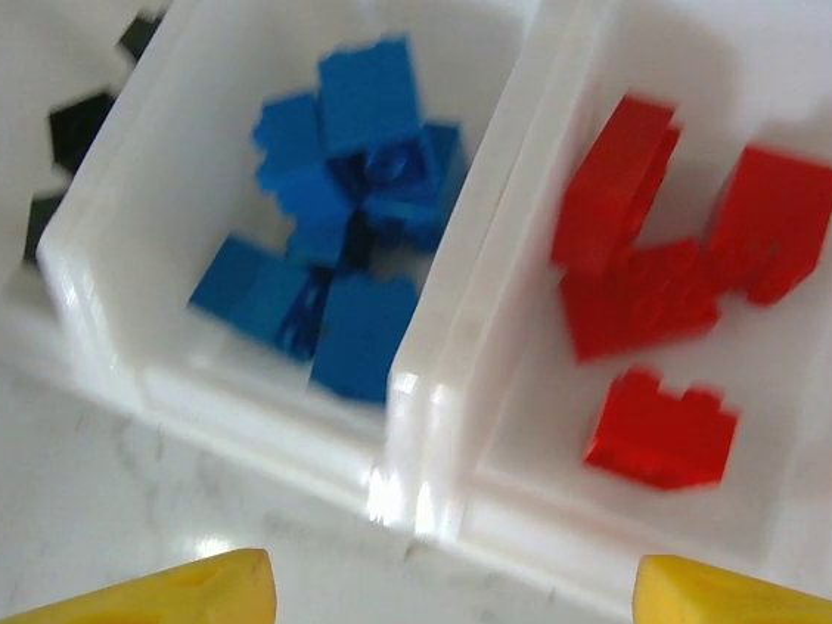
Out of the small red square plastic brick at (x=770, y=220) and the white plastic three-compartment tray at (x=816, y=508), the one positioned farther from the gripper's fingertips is the small red square plastic brick.
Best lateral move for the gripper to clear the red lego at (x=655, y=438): left.
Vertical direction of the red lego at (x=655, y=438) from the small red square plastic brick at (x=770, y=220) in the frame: down
